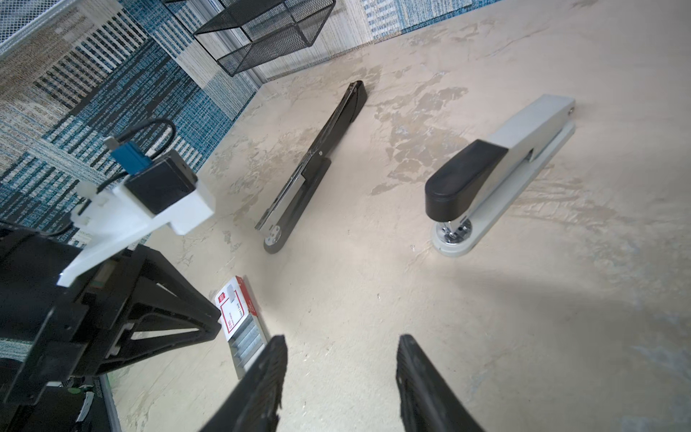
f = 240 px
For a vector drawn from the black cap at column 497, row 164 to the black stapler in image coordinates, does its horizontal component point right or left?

Left

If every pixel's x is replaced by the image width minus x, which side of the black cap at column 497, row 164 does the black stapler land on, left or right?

Right

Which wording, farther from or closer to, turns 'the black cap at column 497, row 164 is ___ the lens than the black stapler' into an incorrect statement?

Farther from

